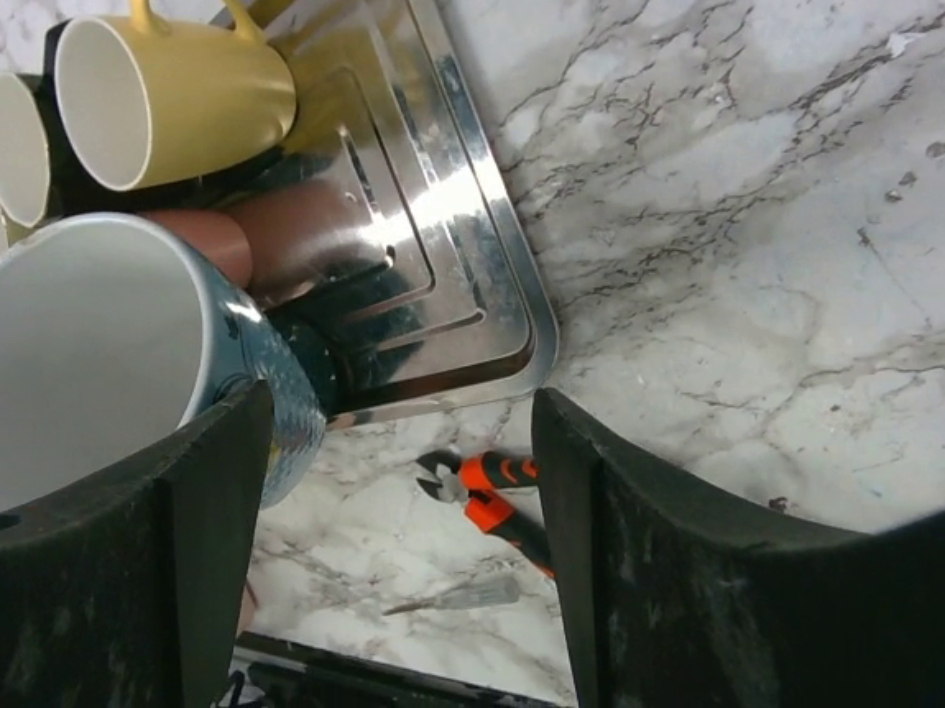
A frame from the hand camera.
- So how far away from us is the metal tray located at (388, 240) in this picture? A rough figure will do. Write numbers in words.
- Thirty-six centimetres.
- So how far away from us is the mug located at (102, 334) in this picture? A rough figure will do. Write numbers in words.
- Twenty-one centimetres.
- By how much, and which way, is the mug located at (102, 334) off to the side of the gripper? A rough figure will do. Write numbers in words.
- Left: ten centimetres.
- Test item: indicate whether the metal tray located at (388, 240) is located left or right of the gripper.
- Left.
